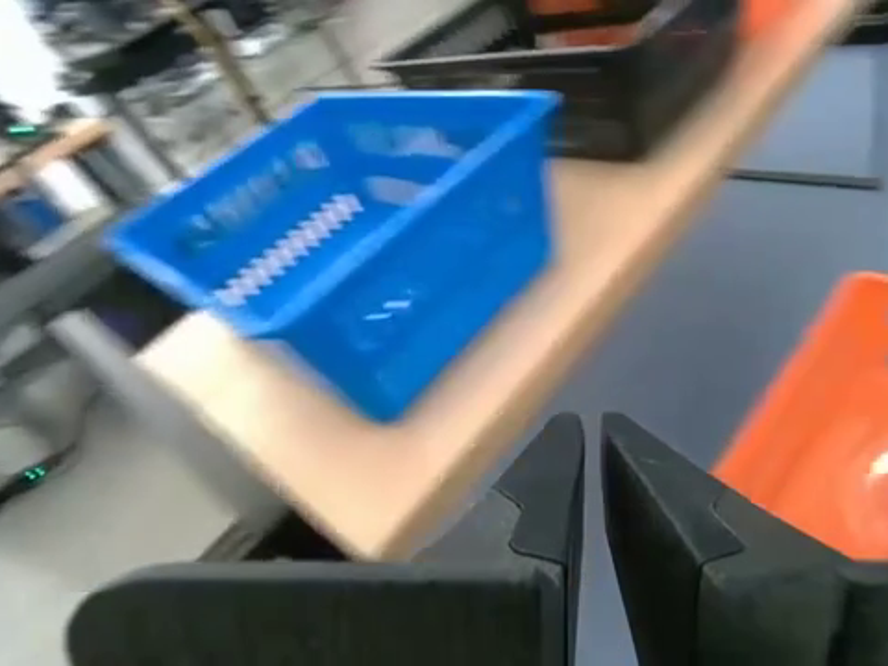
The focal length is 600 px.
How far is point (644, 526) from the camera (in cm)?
7.5
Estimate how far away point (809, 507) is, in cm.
27.3
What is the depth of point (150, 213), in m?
0.24
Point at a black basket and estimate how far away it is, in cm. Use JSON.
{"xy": [629, 86], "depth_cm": 22.3}
